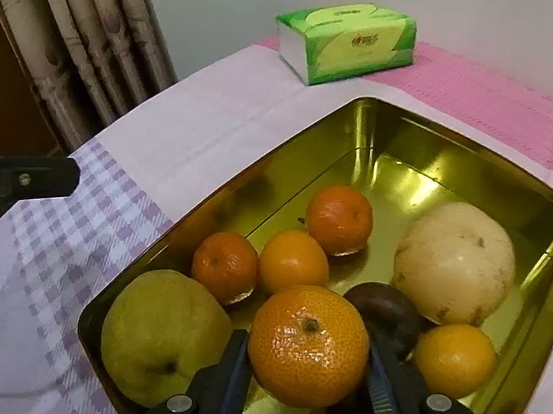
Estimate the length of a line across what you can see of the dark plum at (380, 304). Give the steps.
Actual size ≈ 3.8 cm
Edges: (360, 284), (416, 341)
Size in pixels = √((416 − 360)² + (341 − 284)²) = 80 px
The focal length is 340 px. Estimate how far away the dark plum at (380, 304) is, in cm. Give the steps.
Depth = focal length × actual size ÷ size in pixels = 340 × 3.8 ÷ 80 = 16.1 cm
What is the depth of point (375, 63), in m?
0.321
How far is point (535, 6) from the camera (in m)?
0.231
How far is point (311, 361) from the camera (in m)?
0.095
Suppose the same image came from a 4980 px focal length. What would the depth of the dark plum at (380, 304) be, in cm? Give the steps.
Depth = focal length × actual size ÷ size in pixels = 4980 × 3.8 ÷ 80 = 236.6 cm
